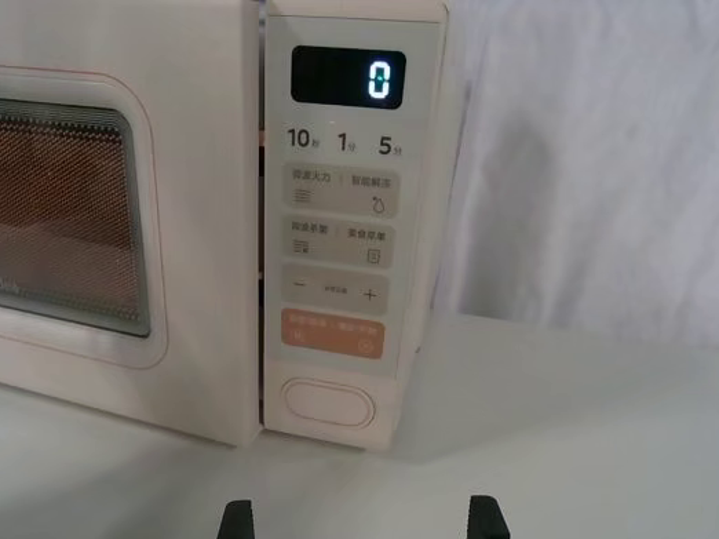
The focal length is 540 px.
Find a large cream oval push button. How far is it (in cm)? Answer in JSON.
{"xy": [316, 400], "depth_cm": 32.7}
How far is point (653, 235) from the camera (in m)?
0.57
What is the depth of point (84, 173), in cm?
30.1
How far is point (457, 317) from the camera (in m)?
0.55
